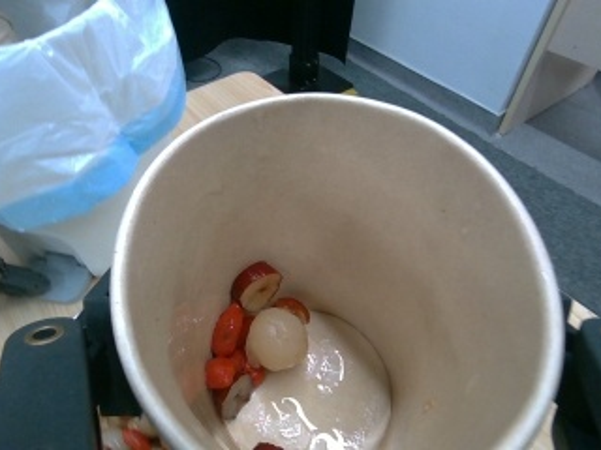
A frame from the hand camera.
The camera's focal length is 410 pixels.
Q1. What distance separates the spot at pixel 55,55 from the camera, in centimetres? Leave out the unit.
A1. 23.4

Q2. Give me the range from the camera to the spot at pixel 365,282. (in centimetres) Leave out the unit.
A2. 15.2

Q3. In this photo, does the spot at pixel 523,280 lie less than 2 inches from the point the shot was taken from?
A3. nope

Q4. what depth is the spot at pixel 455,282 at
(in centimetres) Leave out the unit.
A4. 9.7

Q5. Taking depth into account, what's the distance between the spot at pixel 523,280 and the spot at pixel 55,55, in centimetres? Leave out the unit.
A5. 27.0

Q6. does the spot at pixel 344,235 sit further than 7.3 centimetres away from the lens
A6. yep

